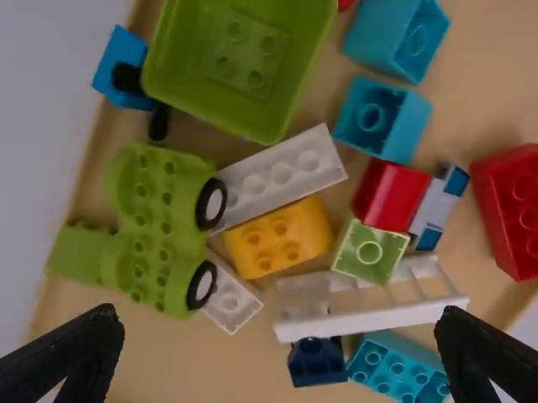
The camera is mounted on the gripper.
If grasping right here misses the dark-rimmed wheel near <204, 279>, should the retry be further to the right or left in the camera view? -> left
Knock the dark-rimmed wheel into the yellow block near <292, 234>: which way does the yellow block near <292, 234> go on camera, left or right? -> right
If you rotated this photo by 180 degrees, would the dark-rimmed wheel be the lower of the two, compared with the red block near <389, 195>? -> no
